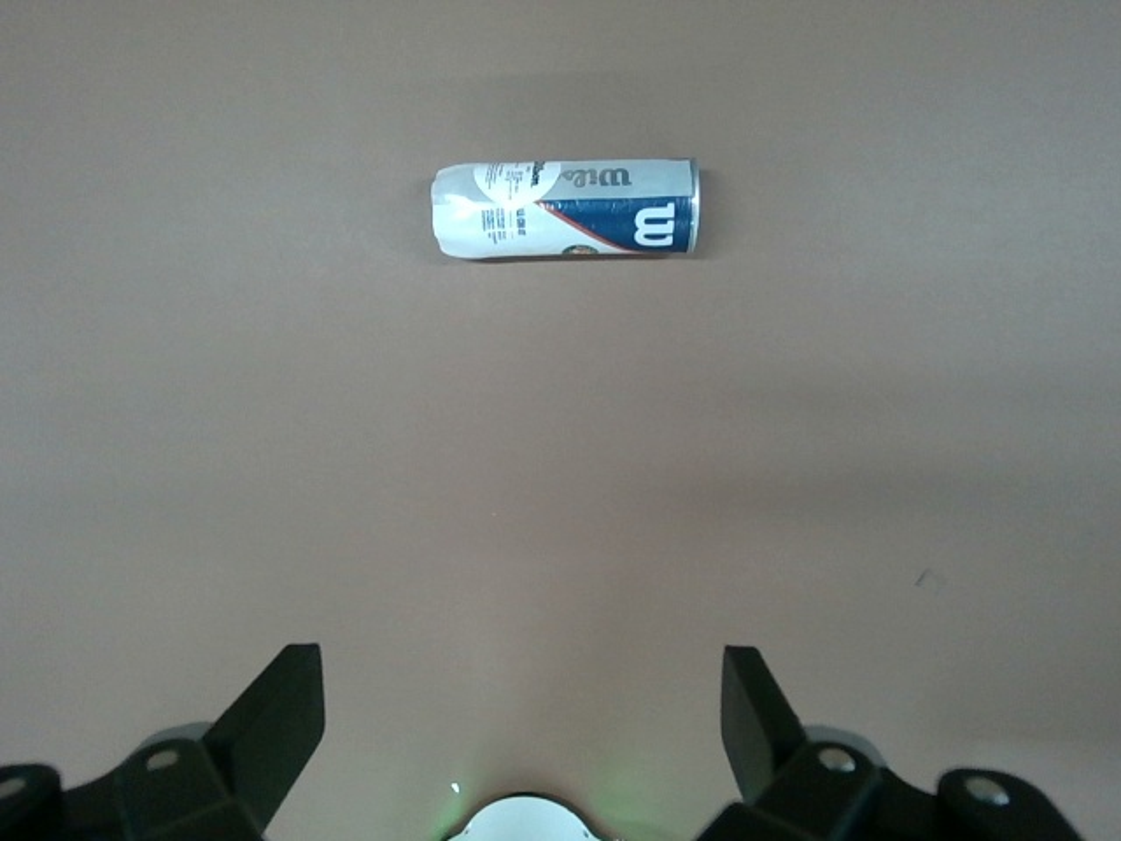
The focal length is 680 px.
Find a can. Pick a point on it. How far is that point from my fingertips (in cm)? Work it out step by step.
Where the fingertips would meet: pixel (523, 684), depth ≈ 16.4 cm
Can: pixel (528, 209), depth ≈ 52.9 cm
Forward = object depth − fingertip depth = 52.9 − 16.4 = 36.5 cm
Right of the fingertips ≈ -1.9 cm
Down from the fingertips ≈ -23.3 cm
Straight-line distance = √(forward² + right² + down²) = √(36.5² + (-1.9)² + (-23.3)²) = 43.3 cm
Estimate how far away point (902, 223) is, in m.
0.59
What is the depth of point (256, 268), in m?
0.62
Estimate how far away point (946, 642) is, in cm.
65.9
